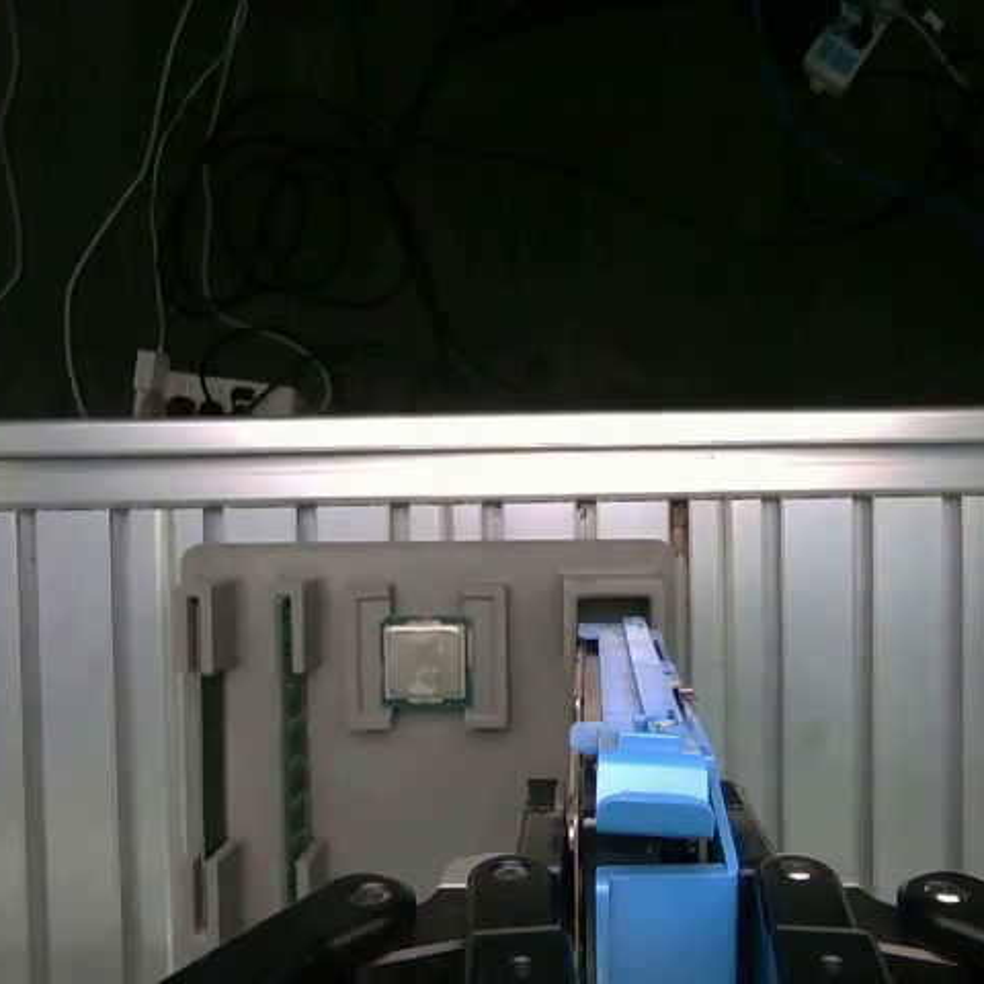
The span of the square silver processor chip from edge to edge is 3.3 centimetres.
